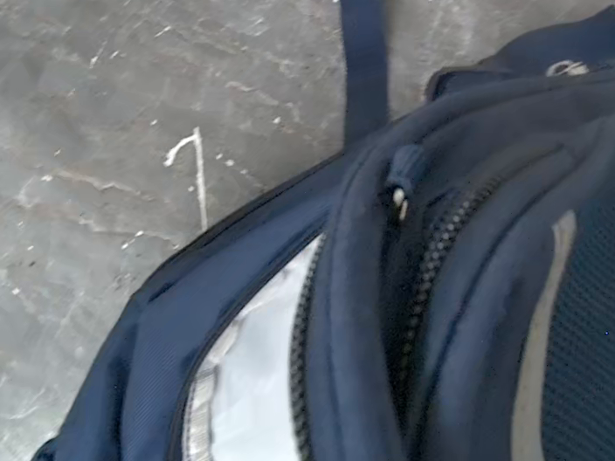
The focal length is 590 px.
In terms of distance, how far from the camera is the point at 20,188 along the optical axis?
0.361 meters

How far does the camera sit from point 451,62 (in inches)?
12.81

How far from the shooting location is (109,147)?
356 millimetres

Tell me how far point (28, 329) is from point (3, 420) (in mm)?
43

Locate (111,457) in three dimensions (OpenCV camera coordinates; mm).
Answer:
(-62, 70, 220)

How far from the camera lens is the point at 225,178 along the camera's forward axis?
1.119 feet

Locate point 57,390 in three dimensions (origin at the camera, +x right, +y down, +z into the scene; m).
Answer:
(-0.125, 0.075, 0.342)

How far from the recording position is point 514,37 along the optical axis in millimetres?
321

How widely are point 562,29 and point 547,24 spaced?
24 millimetres

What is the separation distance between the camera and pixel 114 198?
351mm

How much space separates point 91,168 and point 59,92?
4.9 centimetres

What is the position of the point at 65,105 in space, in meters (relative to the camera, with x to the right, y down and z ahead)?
(-0.135, -0.070, 0.364)

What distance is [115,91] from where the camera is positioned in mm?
360

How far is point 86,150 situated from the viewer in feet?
1.174

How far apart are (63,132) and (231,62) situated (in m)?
0.101

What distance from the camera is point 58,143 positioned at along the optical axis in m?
0.361

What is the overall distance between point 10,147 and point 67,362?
0.391ft
